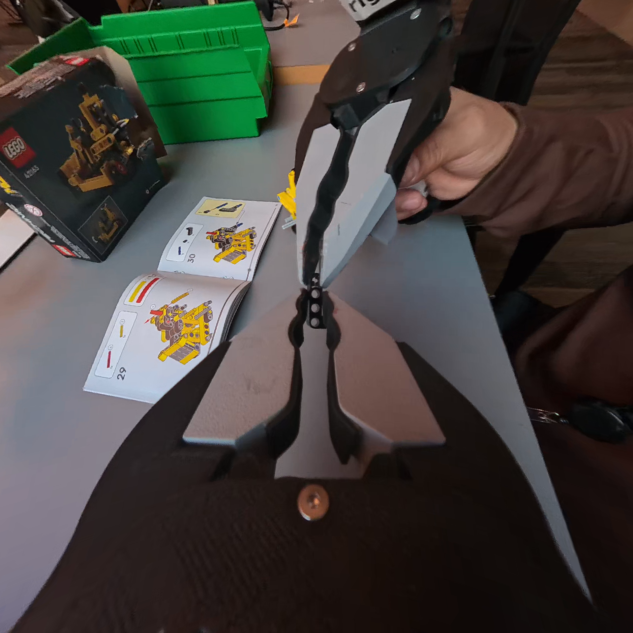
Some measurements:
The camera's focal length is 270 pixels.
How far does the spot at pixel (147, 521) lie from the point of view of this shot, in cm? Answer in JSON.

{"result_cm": 4.7}

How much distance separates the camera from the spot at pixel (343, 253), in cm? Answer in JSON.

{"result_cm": 14.1}

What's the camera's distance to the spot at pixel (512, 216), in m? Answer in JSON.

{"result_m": 0.243}

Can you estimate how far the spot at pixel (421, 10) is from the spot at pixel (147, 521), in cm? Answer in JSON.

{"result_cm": 23.5}

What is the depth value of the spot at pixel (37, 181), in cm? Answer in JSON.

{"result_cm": 21.2}

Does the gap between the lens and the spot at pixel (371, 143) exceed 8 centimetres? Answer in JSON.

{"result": true}

